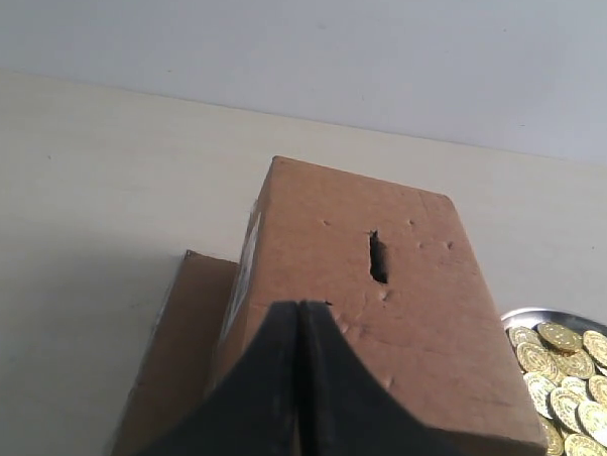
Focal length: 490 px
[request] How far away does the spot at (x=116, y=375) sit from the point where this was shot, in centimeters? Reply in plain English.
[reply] The distance from the camera to the spot at (x=116, y=375) is 30.6 cm.
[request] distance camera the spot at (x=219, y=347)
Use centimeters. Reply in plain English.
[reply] The camera sees the spot at (x=219, y=347) at a depth of 29.4 cm.
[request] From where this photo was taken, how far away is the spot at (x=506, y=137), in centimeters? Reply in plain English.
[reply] The range from the camera to the spot at (x=506, y=137) is 72.5 cm.
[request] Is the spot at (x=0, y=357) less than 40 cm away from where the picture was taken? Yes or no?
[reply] yes
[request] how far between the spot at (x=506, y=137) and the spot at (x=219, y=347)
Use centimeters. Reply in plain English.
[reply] The spot at (x=506, y=137) and the spot at (x=219, y=347) sit about 58.8 cm from each other.
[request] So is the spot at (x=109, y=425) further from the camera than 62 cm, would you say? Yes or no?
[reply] no
